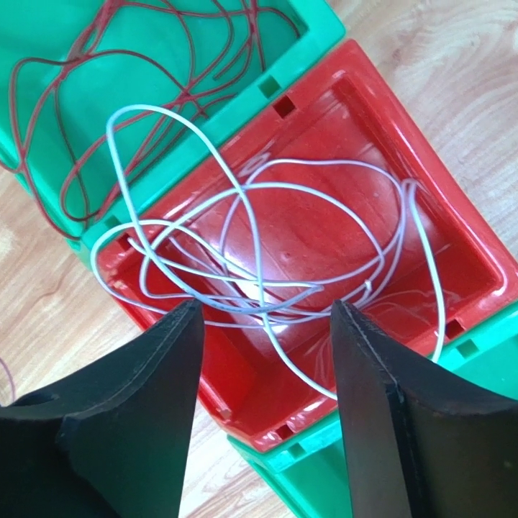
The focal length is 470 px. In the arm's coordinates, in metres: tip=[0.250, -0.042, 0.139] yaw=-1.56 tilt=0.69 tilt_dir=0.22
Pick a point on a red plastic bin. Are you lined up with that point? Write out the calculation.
Red plastic bin: pixel (338, 117)
Spot straight below the gripper: (304, 243)
Gap right in the picture ≈ 0.018 m
Gap up in the picture ≈ 0.069 m
Picture right, in the arm's axes = (cos(yaw), sin(yaw)) = (cos(-1.56), sin(-1.56)) = (0.011, -1.000)
Picture up, in the arm's axes = (-sin(yaw), cos(yaw)) = (1.000, 0.011)
Move = gap right × picture right + gap up × picture up = 0.018 × (0.011, -1.000) + 0.069 × (1.000, 0.011) = (0.069, -0.017) m
Target = tip + move = (0.250, -0.042) + (0.069, -0.017) = (0.319, -0.059) m
Length of the move = √(0.069² + (-0.017)²) = 0.071 m
Lined up (within 0.02 m)? 0.071 ≥ 0.02, so no
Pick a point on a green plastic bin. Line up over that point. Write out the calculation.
Green plastic bin: pixel (517, 360)
Spot straight below the gripper: (304, 243)
Gap right in the picture ≈ 0.122 m
Gap up in the picture ≈ -0.066 m
Picture right, in the arm's axes = (cos(yaw), sin(yaw)) = (cos(-1.56), sin(-1.56)) = (0.011, -1.000)
Picture up, in the arm's axes = (-sin(yaw), cos(yaw)) = (1.000, 0.011)
Move = gap right × picture right + gap up × picture up = 0.122 × (0.011, -1.000) + (-0.066) × (1.000, 0.011) = (-0.065, -0.123) m
Target = tip + move = (0.250, -0.042) + (-0.065, -0.123) = (0.185, -0.165) m
Length of the move = √((-0.065)² + (-0.123)²) = 0.139 m
Already lined up (within 0.02 m)? 0.139 ≥ 0.02, so no
